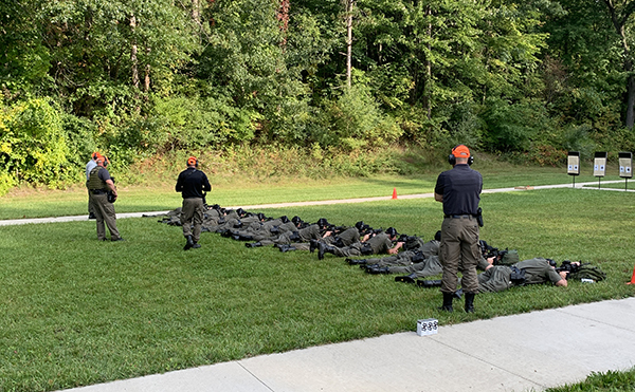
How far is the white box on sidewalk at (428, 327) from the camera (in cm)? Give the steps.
Endpoints: (416, 326), (438, 326)
Physical span ≈ 23.8 cm
Span in pixels = 438 - 416 = 22 px
Focal length ≈ 540 px
Depth = focal length × physical span / span in pixels = 540 × 23.8 / 22 = 584.2 cm
